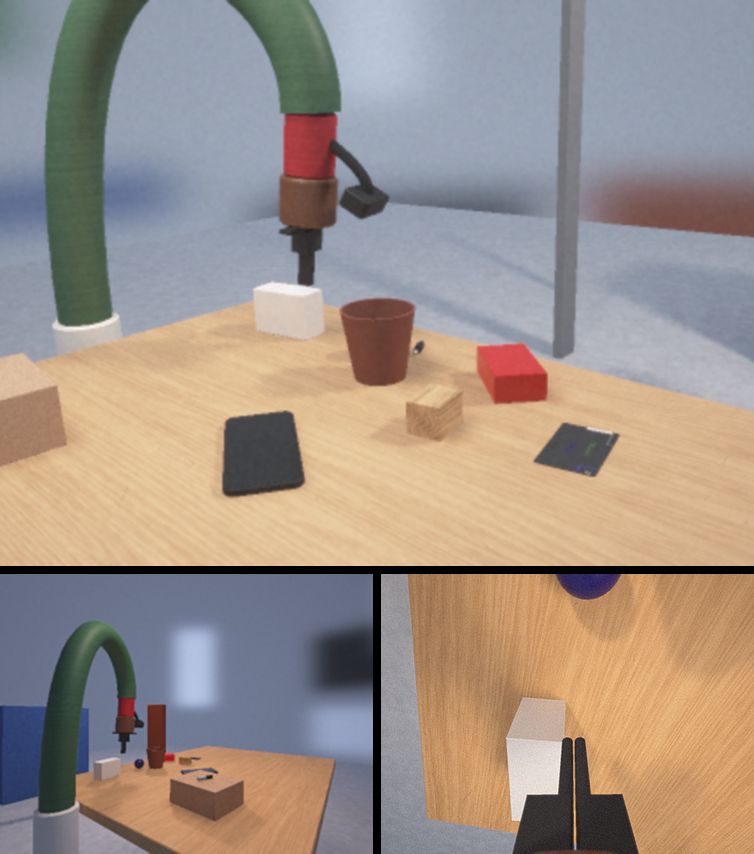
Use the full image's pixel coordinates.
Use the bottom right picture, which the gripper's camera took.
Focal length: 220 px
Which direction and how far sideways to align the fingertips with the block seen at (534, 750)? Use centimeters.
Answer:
left: 2.7 cm
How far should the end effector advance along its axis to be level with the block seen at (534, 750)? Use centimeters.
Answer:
2.0 cm
